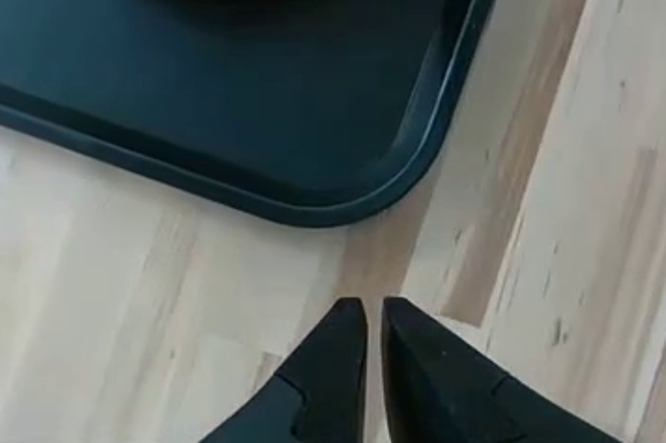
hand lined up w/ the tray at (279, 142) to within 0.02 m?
nope
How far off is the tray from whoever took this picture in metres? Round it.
0.32 m
